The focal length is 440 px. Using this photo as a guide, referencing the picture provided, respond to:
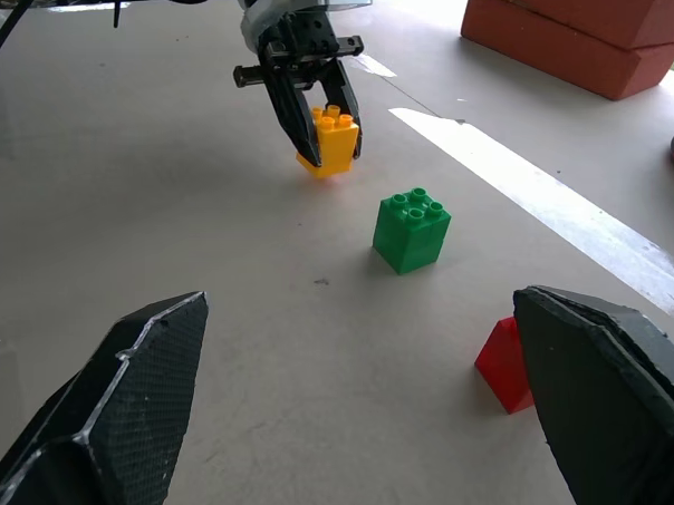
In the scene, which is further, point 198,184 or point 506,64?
point 506,64

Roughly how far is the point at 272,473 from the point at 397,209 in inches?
5.97

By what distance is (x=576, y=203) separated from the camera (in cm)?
33.9

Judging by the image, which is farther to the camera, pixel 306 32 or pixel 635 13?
pixel 635 13

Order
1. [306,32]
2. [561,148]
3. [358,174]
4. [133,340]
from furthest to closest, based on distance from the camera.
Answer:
1. [561,148]
2. [358,174]
3. [306,32]
4. [133,340]

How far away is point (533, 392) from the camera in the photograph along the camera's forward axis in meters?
0.091

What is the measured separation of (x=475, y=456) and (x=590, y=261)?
16.8cm

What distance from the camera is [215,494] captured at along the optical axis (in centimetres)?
17.1

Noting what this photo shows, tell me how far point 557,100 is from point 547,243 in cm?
26.1

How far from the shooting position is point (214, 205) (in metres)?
0.302

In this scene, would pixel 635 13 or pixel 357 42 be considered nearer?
pixel 357 42

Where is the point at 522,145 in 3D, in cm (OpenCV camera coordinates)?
(16.8, -9.7, 40.1)

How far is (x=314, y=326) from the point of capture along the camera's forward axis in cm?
23.4

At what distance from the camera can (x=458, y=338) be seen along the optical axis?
23.6cm

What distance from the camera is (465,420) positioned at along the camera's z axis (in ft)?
0.662

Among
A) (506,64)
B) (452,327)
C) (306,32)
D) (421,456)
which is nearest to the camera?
(421,456)

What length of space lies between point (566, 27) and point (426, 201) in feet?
1.324

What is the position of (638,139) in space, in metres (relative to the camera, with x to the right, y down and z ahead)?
(0.291, -0.109, 0.428)

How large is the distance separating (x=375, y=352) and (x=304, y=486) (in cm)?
7.3

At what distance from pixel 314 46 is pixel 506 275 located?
0.657 ft

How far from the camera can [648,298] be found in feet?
0.883

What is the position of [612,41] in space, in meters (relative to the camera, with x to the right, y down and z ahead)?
(0.298, -0.229, 0.481)

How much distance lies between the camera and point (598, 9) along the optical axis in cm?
48.2
